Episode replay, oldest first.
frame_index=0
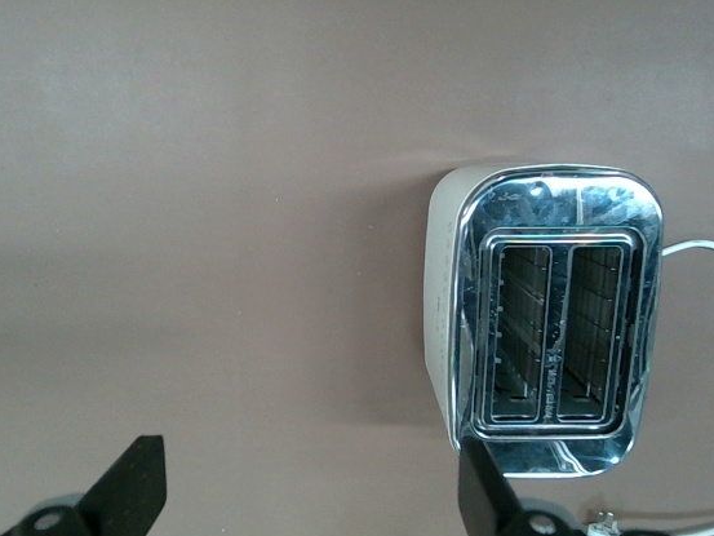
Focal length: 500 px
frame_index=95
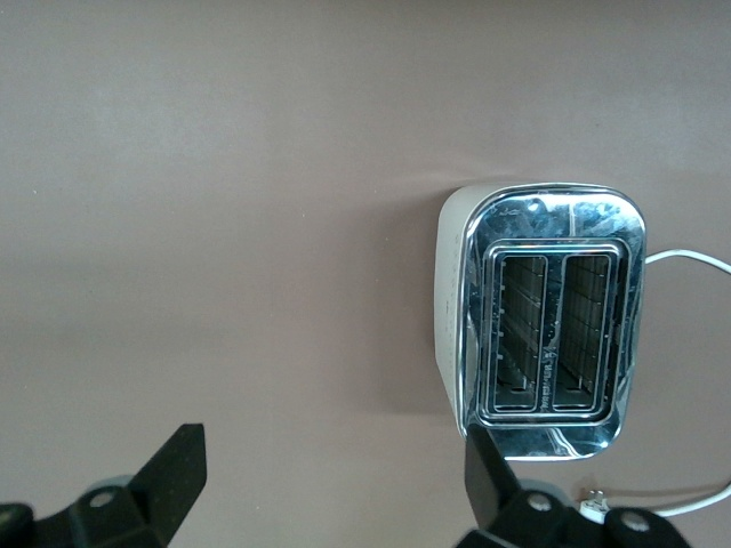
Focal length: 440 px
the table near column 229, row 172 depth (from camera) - 52.6 cm
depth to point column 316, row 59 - 49.9 cm
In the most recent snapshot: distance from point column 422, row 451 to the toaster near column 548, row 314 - 31.6 cm
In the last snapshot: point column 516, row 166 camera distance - 52.0 cm
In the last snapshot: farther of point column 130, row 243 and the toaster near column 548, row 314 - Point column 130, row 243
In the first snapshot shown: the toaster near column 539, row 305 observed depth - 38.5 cm
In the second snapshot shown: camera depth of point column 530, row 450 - 39.3 cm
